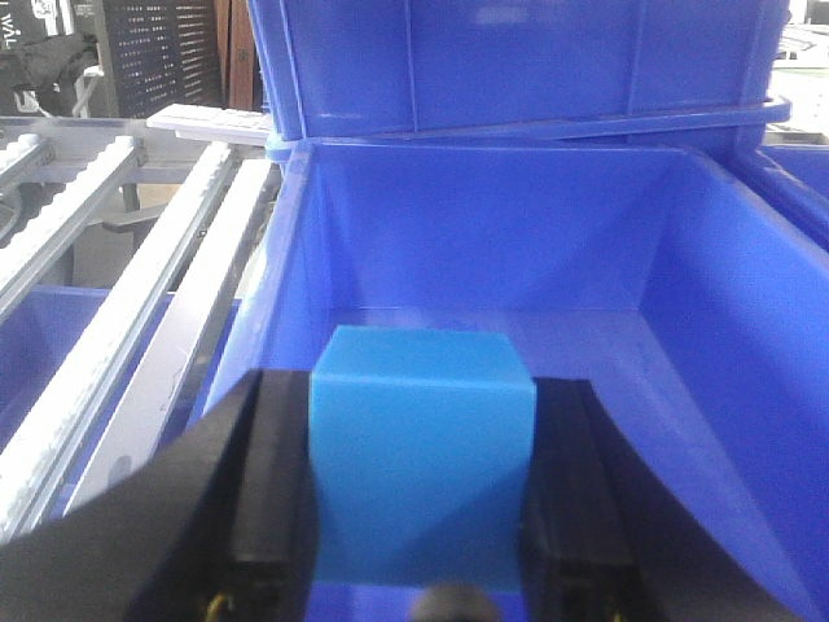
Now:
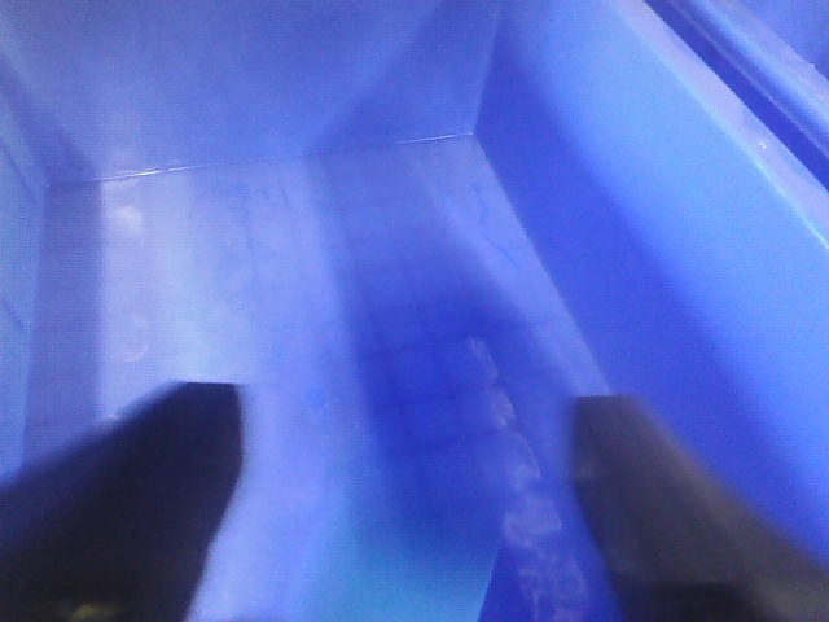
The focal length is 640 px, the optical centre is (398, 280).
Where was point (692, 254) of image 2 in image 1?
[808, 371]
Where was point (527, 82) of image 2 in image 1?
[684, 266]
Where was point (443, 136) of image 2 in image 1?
[613, 308]
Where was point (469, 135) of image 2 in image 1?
[635, 310]
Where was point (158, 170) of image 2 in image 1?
[403, 306]
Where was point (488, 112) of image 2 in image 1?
[652, 291]
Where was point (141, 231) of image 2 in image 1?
hidden
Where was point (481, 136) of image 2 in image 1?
[644, 311]
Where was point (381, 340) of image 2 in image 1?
hidden
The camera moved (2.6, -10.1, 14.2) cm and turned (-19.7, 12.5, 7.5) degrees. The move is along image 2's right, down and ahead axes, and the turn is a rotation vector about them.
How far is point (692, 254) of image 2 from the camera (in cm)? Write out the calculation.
Same point in image 1: (808, 371)
Lens distortion: small
Corrected for the turn = (808, 371) rotated by (19.7, -12.5, -7.5) degrees = (633, 109)
Disparity in y = 109 - 254 = -145 px
Pixels from centre = 109 - 280 = -171 px
Depth = (focal length · move down - pixels from centre · move ahead) / disparity = (640 · (-10.1) - (-171) · 14.2) / (-145) = (-6464 - (-2428.2)) / (-145) = -4035.8 / (-145) = 27.8 cm
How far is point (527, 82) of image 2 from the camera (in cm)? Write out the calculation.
Same point in image 1: (684, 266)
Lens distortion: small
Corrected for the turn = (684, 266) rotated by (19.7, -12.5, -7.5) degrees = (525, 14)
Disparity in y = 14 - 82 = -68 px
Pixels from centre = 14 - 280 = -266 px
Depth = (focal length · move down - pixels from centre · move ahead) / disparity = (640 · (-10.1) - (-266) · 14.2) / (-68) = (-6464 - (-3777.2)) / (-68) = -2686.8 / (-68) = 39.5 cm
